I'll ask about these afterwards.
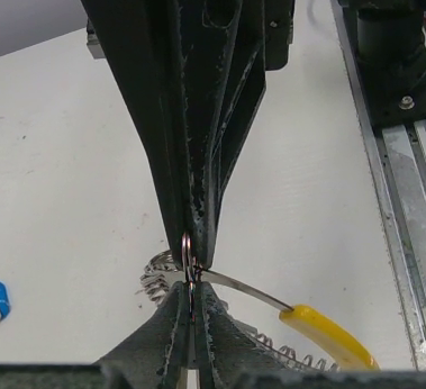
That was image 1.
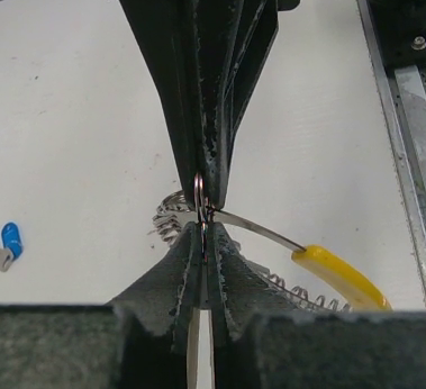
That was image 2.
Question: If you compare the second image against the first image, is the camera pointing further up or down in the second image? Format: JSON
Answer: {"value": "down"}

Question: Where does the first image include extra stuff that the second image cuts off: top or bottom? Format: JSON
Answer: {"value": "top"}

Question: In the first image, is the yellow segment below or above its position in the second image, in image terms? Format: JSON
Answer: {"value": "below"}

